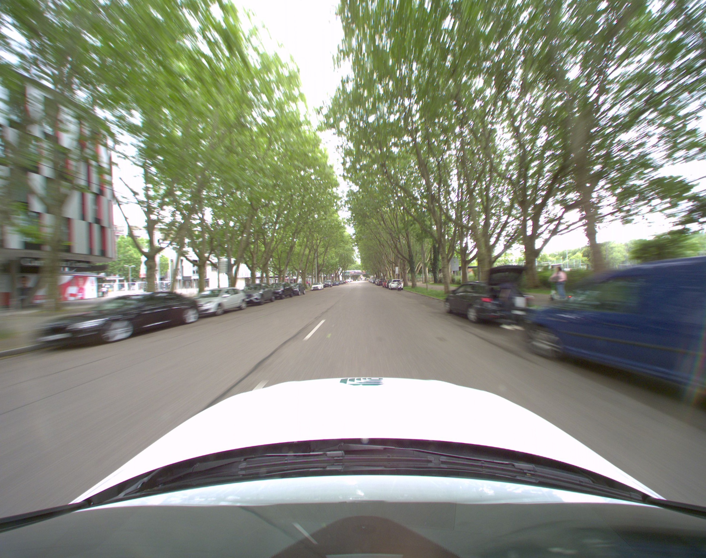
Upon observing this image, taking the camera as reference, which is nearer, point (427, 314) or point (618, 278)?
point (618, 278)

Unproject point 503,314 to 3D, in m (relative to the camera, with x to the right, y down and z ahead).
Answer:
(4.50, 1.14, 8.16)

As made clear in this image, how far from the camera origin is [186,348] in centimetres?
626

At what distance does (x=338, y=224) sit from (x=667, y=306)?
3942 centimetres

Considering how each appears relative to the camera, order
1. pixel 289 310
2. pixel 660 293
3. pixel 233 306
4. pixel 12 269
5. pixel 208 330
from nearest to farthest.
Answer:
pixel 660 293
pixel 208 330
pixel 289 310
pixel 233 306
pixel 12 269

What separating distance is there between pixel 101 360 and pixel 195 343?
175 cm

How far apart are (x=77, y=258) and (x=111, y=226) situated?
4.71 meters

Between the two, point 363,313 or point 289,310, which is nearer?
point 363,313

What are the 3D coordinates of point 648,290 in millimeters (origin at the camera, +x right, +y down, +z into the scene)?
(3887, 171, 3538)

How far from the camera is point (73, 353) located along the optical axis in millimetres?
6601

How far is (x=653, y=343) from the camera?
134 inches

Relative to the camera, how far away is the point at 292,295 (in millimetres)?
27745

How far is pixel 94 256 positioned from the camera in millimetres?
25494

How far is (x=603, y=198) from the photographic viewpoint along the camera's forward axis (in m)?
21.2

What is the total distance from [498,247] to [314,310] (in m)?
32.0

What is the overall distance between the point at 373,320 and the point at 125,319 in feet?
26.4

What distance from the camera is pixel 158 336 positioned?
8.26m

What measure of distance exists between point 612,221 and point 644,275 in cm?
2646

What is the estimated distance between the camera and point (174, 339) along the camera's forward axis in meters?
7.46

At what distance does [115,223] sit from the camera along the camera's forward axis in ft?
98.2

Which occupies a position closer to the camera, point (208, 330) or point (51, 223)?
point (208, 330)

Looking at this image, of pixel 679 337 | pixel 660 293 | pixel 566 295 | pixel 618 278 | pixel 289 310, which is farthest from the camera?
pixel 289 310

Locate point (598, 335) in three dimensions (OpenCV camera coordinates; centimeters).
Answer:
(370, 88, 406)
